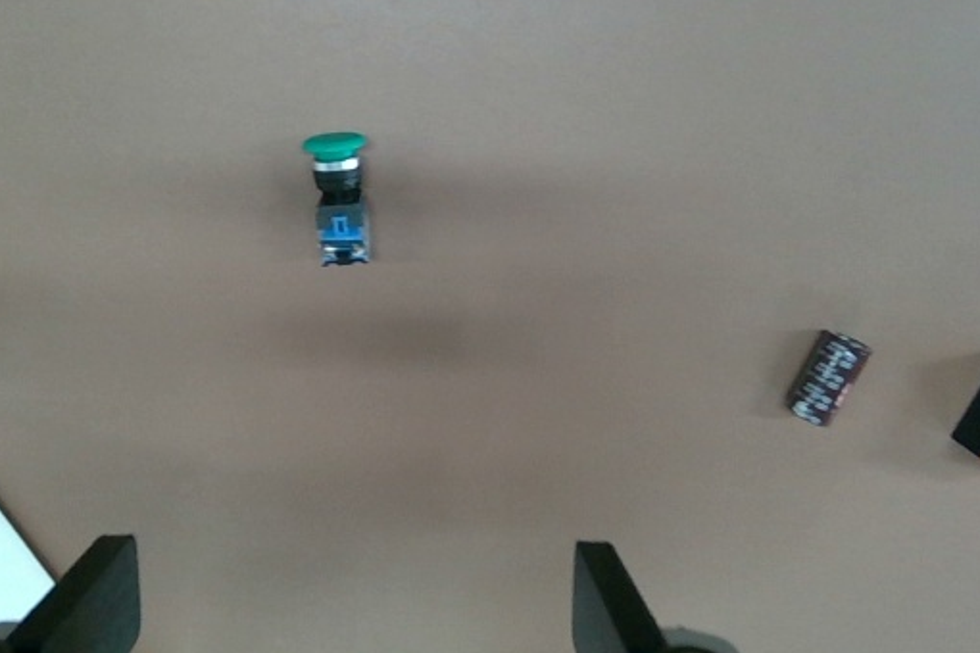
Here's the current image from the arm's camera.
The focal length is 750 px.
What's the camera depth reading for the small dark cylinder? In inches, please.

19.7

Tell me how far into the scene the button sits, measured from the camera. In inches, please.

17.3

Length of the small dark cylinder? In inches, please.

2.5

